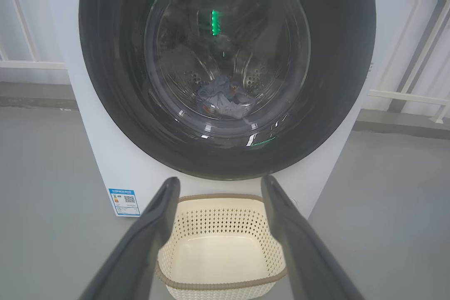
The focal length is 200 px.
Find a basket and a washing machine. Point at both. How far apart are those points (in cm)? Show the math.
Basket: pixel (221, 263), depth ≈ 52.4 cm
Washing machine: pixel (221, 84), depth ≈ 52.4 cm
Offset across the image ≈ 45.9 cm
Depth offset = 52.4 − 52.4 = 0.0 cm
Straight-line distance = √(offset across the image² + depth offset²) = √(45.9² + 0.0²) = 45.9 cm
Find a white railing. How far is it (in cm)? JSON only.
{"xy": [32, 63], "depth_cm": 99.7}
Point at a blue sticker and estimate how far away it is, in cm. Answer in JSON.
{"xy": [123, 196], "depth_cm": 55.0}
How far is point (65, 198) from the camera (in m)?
0.654
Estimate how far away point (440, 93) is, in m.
1.159
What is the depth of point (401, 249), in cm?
58.9
